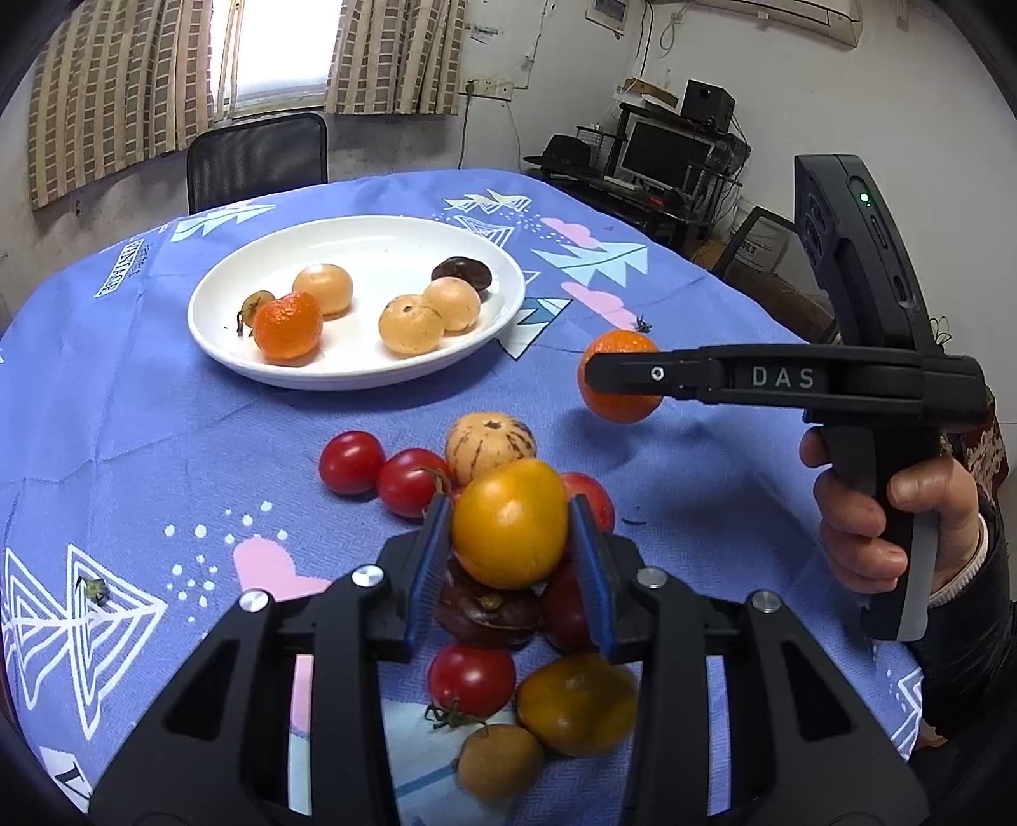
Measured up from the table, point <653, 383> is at 0.071 meters.
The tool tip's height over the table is 0.043 meters.
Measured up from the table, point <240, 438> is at 0.000 meters.
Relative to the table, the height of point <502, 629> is 0.031 meters.
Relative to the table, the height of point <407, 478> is 0.023 meters.
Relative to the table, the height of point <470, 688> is 0.025 meters.
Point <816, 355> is 0.122 meters above the table.
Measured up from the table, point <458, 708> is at 0.022 meters.
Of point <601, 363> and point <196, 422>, point <601, 363> is higher.
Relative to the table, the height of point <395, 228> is 0.019 meters.
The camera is 0.158 meters above the table.
